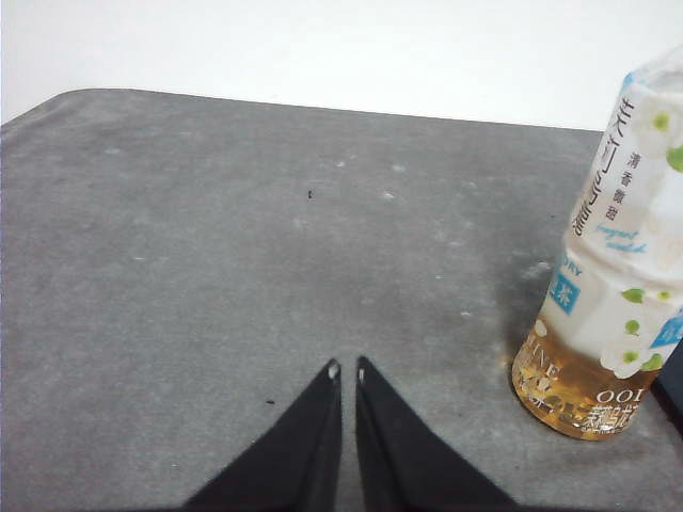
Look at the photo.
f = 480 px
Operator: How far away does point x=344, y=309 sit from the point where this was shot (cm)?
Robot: 32.4 cm or so.
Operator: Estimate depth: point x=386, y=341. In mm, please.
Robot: That's 302 mm.
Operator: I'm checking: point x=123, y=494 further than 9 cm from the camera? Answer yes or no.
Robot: yes
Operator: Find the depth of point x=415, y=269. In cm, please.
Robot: 37.1 cm from the camera.
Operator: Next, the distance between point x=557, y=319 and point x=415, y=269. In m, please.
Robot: roughly 0.147 m
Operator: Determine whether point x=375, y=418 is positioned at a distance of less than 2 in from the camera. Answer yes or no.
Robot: no
